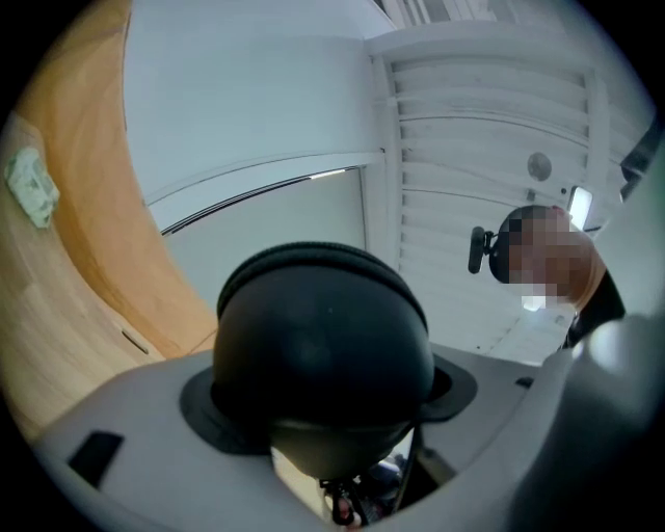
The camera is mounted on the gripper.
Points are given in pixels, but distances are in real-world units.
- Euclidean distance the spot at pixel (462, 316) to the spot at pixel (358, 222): 6.6 feet
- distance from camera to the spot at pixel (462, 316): 6.0 feet
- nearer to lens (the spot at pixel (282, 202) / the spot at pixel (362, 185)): the spot at pixel (282, 202)
